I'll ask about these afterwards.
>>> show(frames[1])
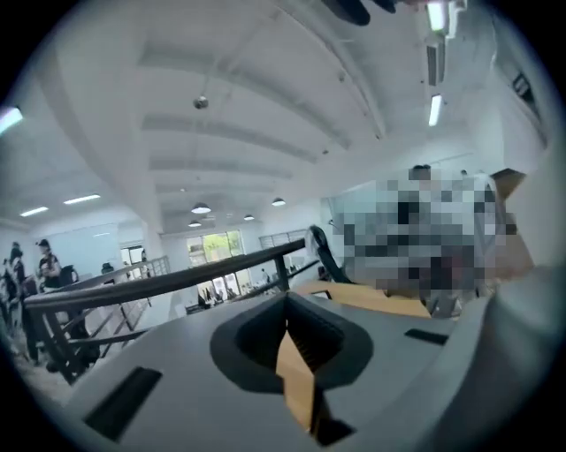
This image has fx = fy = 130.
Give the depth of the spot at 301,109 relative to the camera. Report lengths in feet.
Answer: 7.5 ft.
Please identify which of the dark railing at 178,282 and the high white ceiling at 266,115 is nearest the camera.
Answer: The dark railing.
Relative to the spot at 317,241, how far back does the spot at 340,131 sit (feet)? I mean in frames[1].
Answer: 7.6 ft.
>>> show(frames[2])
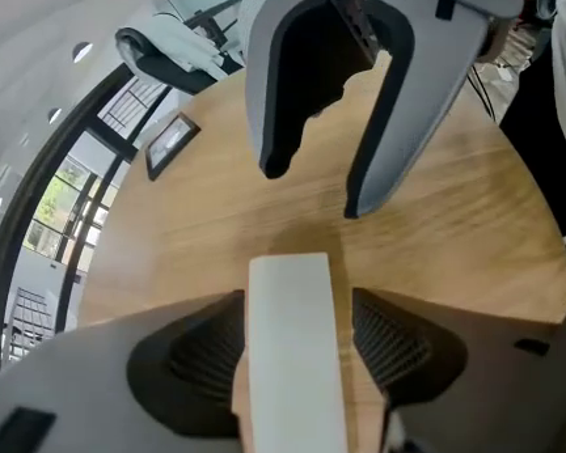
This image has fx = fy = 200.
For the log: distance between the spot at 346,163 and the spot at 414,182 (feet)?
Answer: 0.2 ft.
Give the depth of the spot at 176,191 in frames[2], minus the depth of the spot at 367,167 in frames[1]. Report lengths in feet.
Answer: -10.9 ft.
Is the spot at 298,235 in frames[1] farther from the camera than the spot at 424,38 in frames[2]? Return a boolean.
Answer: True
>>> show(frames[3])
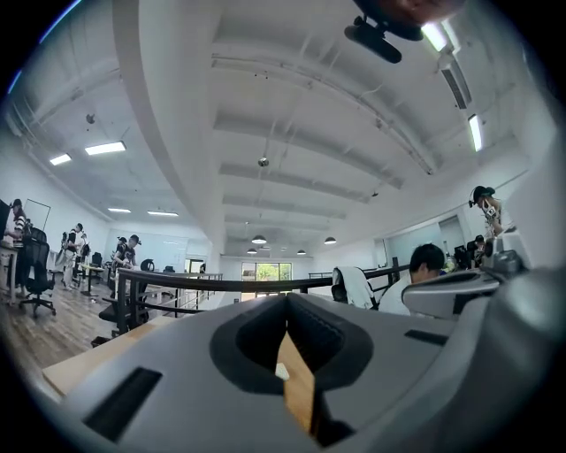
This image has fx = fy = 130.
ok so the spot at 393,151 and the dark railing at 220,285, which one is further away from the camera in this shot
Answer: The spot at 393,151.
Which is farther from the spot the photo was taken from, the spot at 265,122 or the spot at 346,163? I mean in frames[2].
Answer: The spot at 346,163.
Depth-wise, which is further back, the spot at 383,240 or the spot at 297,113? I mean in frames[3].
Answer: The spot at 383,240.
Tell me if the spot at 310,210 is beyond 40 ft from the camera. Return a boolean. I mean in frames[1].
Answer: False
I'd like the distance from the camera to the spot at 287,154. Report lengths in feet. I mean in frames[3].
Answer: 9.4 ft.
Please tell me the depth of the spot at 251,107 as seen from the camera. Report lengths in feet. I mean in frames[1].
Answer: 6.8 ft.
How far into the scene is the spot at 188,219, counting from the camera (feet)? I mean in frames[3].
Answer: 15.0 ft.
